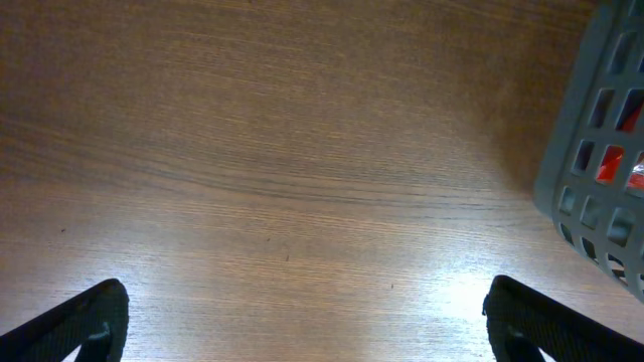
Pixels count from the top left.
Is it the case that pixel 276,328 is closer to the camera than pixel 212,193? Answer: no
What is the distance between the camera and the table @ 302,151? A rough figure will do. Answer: Looks like 11 in.
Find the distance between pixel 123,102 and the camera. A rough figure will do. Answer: The camera is 10 in from pixel 123,102.
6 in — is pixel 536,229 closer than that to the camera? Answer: no
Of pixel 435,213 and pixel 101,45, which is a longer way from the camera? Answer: Probably pixel 435,213.
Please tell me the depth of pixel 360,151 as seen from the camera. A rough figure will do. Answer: 11 in from the camera.
